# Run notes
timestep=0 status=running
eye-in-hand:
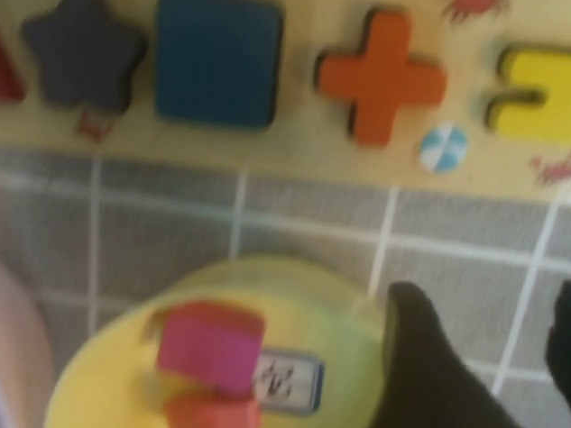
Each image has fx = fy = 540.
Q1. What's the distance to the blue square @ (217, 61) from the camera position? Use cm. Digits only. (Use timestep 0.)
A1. 15.5

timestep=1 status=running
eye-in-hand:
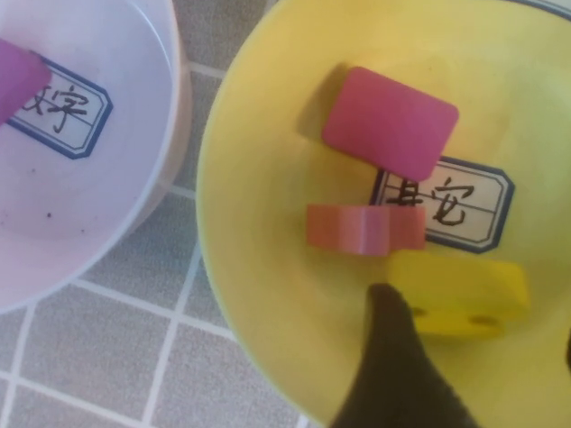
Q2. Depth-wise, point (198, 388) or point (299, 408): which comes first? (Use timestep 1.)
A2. point (299, 408)

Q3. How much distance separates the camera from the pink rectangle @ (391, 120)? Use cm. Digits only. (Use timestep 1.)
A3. 15.2

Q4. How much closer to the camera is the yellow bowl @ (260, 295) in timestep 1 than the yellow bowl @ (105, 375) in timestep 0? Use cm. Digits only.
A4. 2.8

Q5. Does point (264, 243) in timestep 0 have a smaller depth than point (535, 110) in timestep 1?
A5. No

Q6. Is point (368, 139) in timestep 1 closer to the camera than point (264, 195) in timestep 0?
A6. Yes

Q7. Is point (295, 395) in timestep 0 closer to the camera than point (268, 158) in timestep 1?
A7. No

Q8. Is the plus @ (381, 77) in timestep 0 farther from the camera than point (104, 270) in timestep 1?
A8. No

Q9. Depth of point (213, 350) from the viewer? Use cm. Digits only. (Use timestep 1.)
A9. 17.5

